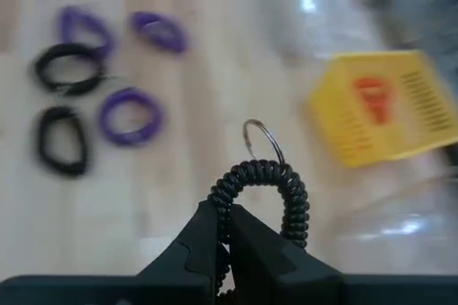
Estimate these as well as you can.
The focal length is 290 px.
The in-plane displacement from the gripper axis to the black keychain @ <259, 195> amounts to 46 millimeters to the right and 58 millimeters down.
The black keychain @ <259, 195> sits 253 millimeters from the camera.
